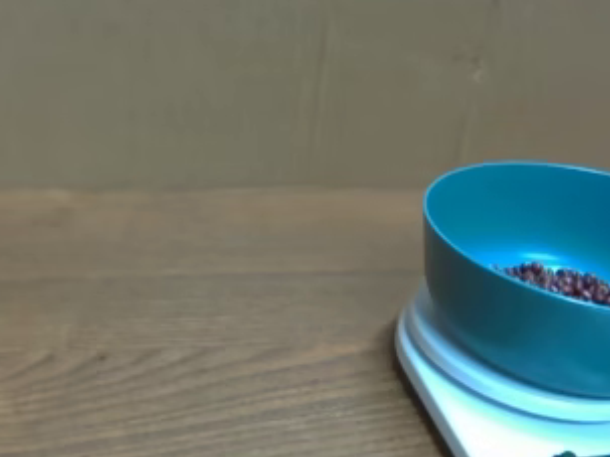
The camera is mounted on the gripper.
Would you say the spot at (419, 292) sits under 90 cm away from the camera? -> Yes.
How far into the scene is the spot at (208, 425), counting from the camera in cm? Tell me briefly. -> Estimated at 33.4 cm.
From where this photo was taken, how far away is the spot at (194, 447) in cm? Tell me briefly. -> 32.0 cm or so.
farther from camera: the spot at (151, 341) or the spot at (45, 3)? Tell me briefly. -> The spot at (45, 3), by depth.
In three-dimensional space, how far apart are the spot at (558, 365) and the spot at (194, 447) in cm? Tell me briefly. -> Estimated: 17.7 cm.
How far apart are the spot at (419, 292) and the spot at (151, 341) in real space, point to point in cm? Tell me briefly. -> Best guess: 16.5 cm.
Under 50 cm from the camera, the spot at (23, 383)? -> Yes.
